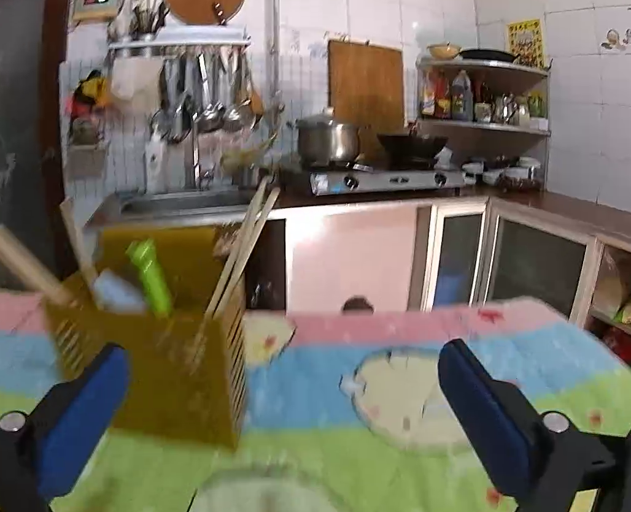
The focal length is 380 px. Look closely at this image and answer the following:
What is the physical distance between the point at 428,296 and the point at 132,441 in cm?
140.1

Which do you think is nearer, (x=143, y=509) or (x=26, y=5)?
(x=143, y=509)

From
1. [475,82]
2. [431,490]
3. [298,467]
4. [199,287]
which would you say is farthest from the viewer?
[475,82]

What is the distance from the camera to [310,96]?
5.386ft

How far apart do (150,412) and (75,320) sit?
9.4 cm

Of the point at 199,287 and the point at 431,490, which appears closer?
the point at 431,490

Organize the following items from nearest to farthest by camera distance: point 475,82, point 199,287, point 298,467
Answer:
point 298,467 < point 199,287 < point 475,82

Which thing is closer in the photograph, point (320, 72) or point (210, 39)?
point (210, 39)

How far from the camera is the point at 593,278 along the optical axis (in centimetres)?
107.6

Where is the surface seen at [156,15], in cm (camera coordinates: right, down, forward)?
(-64.4, -99.8, 123.4)

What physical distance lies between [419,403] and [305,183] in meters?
1.067

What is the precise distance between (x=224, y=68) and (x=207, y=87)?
124 millimetres

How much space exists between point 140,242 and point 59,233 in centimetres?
146.6

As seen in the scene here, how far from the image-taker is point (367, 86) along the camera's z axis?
5.670 ft

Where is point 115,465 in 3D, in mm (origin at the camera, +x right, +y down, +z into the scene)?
(-153, 170, 235)

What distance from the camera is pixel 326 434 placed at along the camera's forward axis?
0.963 ft

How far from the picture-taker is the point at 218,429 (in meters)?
0.267

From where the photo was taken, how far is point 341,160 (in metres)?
1.366

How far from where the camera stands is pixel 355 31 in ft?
5.384

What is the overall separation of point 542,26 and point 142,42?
2.003 m

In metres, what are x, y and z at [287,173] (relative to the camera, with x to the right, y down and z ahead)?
(-0.108, -0.325, 1.463)

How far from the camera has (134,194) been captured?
1391 mm

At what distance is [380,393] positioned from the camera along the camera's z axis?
0.340 meters
